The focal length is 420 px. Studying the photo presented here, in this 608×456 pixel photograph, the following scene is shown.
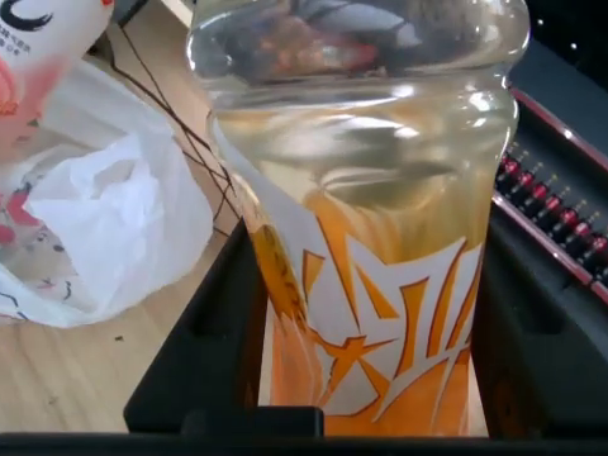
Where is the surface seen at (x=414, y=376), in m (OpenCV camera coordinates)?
(0.025, 0.033, 0.091)

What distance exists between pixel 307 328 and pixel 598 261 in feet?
6.407

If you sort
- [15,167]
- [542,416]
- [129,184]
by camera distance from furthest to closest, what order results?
[15,167] → [129,184] → [542,416]

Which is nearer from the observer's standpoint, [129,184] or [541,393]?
[541,393]

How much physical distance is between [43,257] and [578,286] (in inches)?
79.83

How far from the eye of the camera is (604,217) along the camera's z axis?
174.2 cm

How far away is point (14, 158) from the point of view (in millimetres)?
359

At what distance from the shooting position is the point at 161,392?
0.069 m

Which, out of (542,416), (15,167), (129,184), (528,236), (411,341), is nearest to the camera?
(542,416)

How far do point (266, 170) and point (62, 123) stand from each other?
37.5 centimetres

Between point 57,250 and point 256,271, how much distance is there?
0.944 feet

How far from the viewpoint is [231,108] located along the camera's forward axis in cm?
7.9

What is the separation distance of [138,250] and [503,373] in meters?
0.227

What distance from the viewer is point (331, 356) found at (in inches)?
3.48

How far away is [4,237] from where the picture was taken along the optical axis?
1.000ft

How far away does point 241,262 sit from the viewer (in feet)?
0.317

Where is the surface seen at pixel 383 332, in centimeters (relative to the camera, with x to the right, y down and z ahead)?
(1.6, 2.1, 8.4)

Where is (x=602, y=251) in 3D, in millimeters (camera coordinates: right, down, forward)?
(1228, 97, 1614)

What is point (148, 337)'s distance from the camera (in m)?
0.331

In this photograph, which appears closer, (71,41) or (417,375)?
(417,375)

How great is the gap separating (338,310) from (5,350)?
9.89 inches

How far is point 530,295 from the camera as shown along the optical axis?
8.3cm

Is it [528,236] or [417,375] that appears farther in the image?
[528,236]
